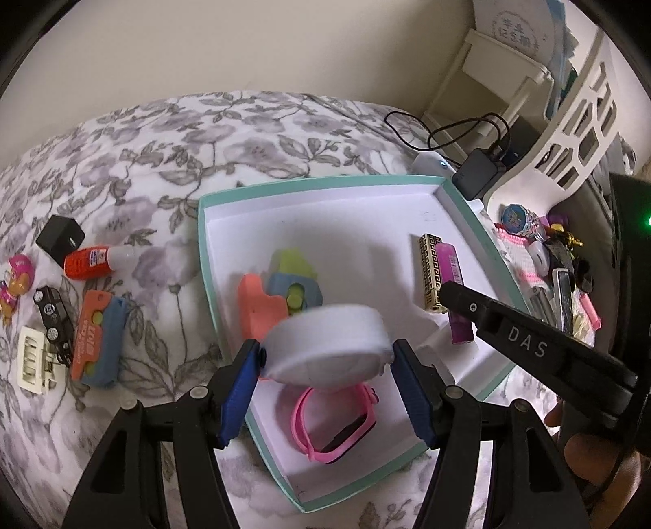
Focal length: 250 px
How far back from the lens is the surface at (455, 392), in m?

0.070 metres.

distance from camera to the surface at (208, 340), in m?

0.159 metres.

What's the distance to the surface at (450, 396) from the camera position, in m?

0.069 metres.

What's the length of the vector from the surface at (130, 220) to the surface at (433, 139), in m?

0.536 metres.

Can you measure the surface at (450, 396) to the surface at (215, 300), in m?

0.142 metres.

